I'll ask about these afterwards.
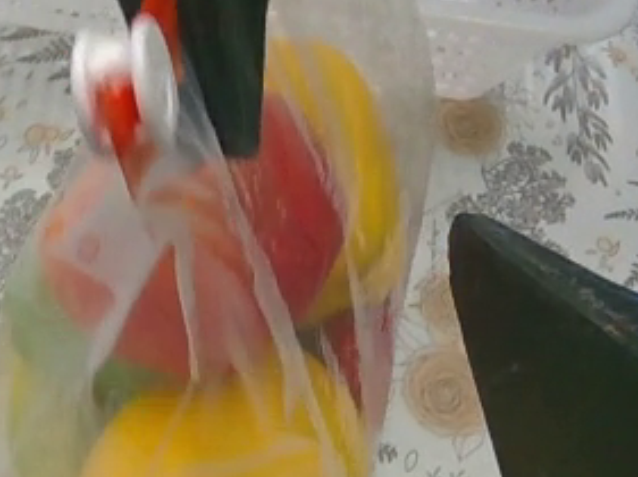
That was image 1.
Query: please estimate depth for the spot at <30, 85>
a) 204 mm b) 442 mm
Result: b
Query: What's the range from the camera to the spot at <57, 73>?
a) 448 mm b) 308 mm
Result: a
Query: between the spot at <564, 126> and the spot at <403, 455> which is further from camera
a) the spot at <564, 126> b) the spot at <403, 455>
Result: a
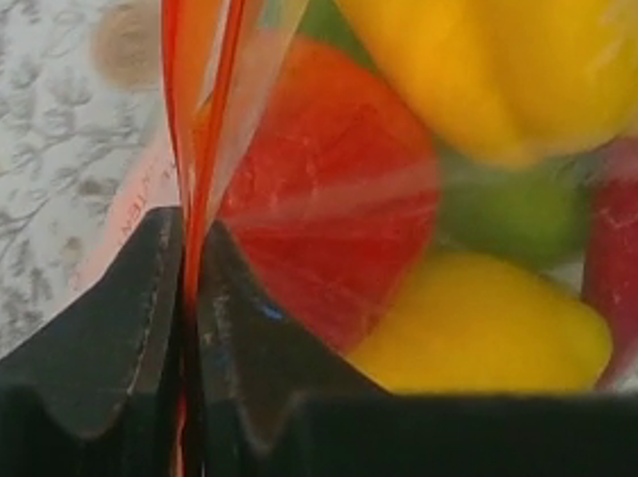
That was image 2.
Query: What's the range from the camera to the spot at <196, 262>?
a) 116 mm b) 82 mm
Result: a
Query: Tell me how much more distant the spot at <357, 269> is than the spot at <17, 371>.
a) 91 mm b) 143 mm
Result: a
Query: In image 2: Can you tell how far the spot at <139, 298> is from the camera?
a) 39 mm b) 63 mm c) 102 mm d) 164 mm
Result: c
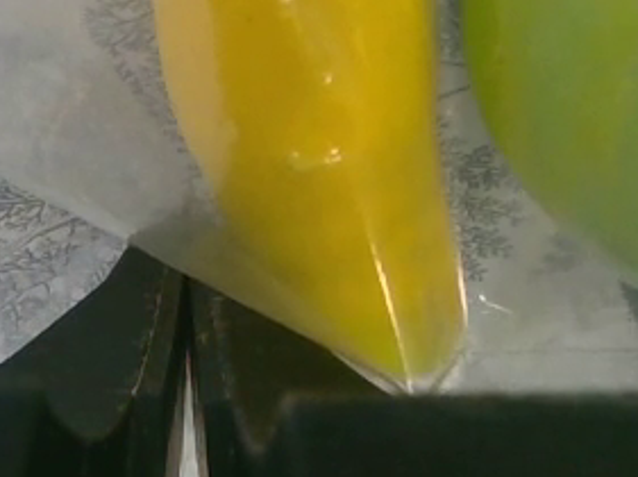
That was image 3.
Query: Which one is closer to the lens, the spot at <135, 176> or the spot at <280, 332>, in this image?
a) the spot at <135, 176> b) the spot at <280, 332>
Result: b
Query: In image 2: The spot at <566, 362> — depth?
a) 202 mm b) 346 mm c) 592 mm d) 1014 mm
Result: a
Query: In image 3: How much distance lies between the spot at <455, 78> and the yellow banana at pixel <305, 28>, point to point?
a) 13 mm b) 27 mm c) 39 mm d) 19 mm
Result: c
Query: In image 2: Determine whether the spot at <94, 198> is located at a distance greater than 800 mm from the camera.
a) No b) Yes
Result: a
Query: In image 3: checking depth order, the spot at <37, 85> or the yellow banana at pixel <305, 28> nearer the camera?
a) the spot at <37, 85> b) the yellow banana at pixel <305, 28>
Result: b
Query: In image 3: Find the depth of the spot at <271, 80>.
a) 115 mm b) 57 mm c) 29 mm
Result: a
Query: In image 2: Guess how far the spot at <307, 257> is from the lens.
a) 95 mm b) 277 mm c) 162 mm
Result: c
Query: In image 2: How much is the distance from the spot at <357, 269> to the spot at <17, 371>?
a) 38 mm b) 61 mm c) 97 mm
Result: c
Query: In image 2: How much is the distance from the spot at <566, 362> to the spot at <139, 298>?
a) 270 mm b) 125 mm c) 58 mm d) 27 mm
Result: b
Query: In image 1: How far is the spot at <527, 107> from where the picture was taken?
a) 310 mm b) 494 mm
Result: b
